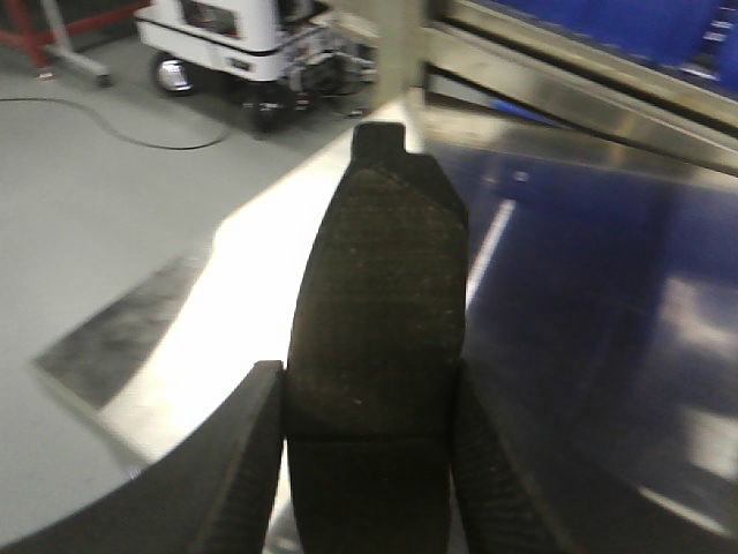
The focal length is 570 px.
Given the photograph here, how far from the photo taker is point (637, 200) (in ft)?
1.75

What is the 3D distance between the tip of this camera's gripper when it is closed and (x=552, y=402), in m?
0.28

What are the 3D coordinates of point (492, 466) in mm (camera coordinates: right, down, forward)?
(20, 33, 91)

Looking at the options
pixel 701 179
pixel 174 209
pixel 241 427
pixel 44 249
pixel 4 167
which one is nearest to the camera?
pixel 241 427

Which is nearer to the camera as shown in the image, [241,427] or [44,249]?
[241,427]

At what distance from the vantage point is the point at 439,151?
1.956 feet

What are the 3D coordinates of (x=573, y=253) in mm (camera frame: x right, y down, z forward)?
(171, -4, 476)

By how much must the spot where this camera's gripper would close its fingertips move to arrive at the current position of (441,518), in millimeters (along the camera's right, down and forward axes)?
(16, 26, 3)

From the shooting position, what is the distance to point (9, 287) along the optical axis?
1.62 meters

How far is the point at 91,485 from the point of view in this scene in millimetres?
1165

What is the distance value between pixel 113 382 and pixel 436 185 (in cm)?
33.1

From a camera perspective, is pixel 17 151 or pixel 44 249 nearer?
pixel 44 249

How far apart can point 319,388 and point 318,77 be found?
233.9 centimetres

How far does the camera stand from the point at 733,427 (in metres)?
0.35

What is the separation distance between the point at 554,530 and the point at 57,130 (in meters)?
2.62

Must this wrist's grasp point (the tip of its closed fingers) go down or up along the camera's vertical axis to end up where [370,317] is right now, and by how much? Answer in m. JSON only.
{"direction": "up", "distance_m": 0.018}

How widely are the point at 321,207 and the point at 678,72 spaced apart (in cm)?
46.5

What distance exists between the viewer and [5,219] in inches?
73.15

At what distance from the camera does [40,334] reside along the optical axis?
1.48 metres

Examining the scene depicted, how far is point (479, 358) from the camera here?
390 millimetres

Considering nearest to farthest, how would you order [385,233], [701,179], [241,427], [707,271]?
[241,427] → [385,233] → [707,271] → [701,179]

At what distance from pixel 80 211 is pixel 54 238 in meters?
0.14

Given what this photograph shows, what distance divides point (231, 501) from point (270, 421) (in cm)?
2.6

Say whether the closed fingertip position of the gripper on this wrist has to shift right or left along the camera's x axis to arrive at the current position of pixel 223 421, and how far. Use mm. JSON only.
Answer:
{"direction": "left", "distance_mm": 23}

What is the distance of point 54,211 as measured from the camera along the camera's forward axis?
6.193ft

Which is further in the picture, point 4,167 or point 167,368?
point 4,167

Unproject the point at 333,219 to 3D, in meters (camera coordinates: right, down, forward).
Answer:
(-0.007, -0.007, 0.111)
